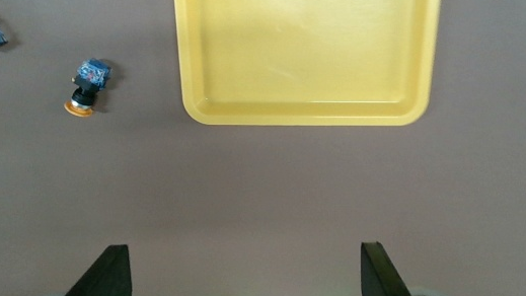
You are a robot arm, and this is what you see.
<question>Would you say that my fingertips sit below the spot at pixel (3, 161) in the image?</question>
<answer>Yes.</answer>
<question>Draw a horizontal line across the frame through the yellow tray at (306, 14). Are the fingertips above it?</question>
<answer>No.</answer>
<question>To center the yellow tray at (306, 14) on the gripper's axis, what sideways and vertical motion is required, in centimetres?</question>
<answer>Right by 6.0 cm; up by 14.1 cm.</answer>
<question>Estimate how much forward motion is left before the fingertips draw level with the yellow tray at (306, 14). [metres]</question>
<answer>0.376 m.</answer>
